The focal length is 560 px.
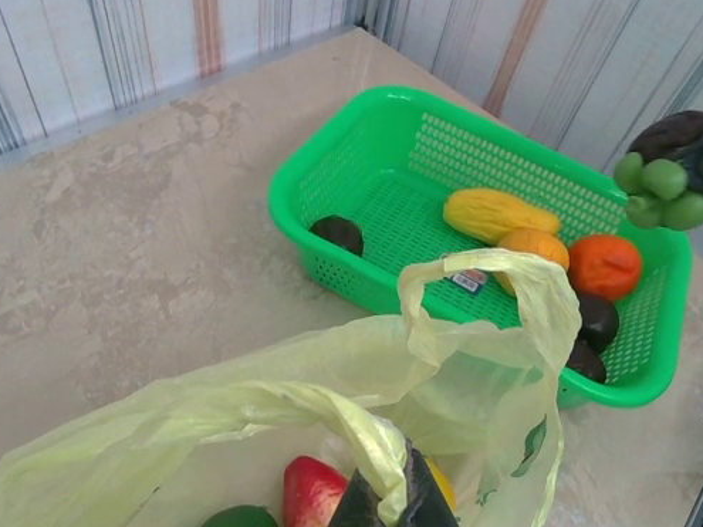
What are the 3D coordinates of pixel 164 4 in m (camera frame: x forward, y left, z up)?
(0.659, 0.216, 0.298)

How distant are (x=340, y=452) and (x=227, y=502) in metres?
0.09

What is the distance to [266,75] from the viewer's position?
0.76 meters

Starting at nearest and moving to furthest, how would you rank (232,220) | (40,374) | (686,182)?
1. (686,182)
2. (40,374)
3. (232,220)

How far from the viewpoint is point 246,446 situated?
43.7 cm

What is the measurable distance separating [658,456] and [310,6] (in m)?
0.74

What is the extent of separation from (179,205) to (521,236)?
35.5 cm

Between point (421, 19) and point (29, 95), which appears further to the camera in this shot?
point (421, 19)

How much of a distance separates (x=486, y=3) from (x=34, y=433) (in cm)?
74.1

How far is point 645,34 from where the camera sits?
0.65 metres

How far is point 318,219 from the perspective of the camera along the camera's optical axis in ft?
1.84

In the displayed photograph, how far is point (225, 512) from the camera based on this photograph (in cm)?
36.9

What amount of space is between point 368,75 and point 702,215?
59.8 centimetres

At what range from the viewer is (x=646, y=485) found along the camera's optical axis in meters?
0.47

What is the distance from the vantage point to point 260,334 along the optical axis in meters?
0.51

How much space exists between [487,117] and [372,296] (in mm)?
407

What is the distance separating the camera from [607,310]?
514mm

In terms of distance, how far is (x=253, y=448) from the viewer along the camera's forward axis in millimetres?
436

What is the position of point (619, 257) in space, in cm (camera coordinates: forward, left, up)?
(54.5, -27.2, 0.6)

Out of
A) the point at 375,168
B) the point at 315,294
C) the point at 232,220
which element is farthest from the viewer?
the point at 375,168

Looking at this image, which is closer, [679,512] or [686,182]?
[686,182]

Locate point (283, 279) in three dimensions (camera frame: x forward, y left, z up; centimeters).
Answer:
(54.9, 6.6, -1.6)

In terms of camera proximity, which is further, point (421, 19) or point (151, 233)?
point (421, 19)
